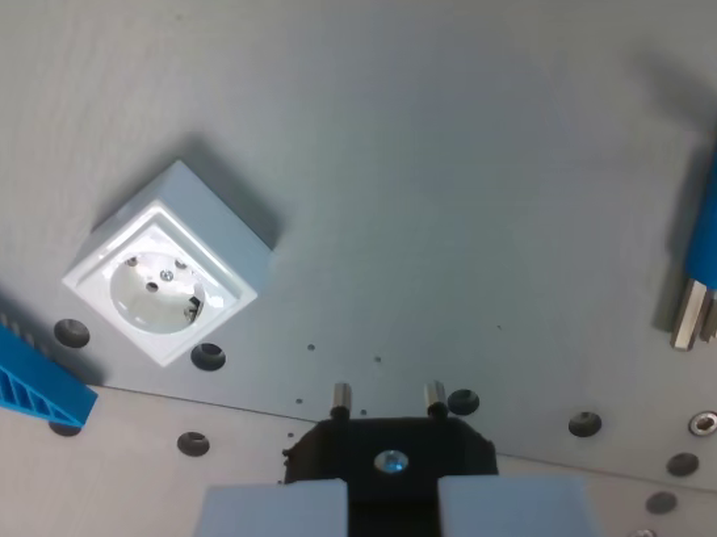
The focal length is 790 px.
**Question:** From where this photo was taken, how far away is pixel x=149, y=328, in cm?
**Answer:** 35.9 centimeters.

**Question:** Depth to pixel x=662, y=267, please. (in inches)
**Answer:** 15.6 inches.

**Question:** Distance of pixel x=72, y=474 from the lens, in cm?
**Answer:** 46.0 centimeters.

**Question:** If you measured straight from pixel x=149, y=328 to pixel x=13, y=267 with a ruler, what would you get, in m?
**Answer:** 0.090 meters.

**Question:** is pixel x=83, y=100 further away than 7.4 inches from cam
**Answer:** Yes.

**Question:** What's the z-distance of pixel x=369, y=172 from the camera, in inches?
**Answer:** 14.7 inches.

